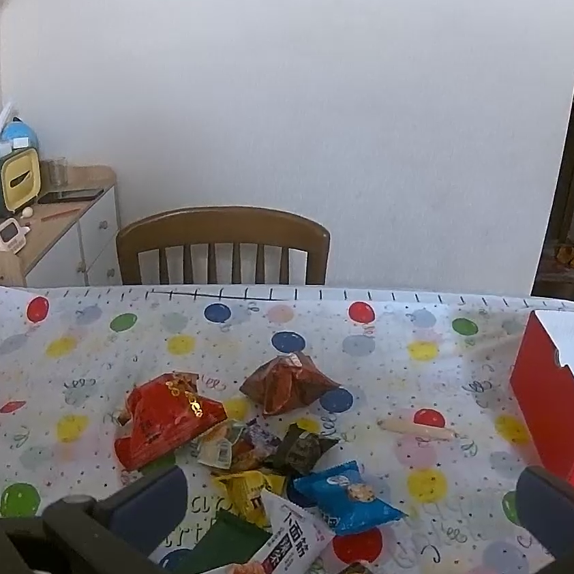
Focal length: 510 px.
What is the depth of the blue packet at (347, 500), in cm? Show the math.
Physical size ≈ 4.9 cm
Edge pixels: (325, 521), (367, 483)
Size in pixels = √((367 − 325)² + (521 − 483)²) = 57 px
Distance = focal length × physical size / size in pixels = 510 × 4.9 / 57 = 43.8 cm
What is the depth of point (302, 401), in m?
0.55
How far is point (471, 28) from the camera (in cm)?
113.3
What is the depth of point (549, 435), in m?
0.51
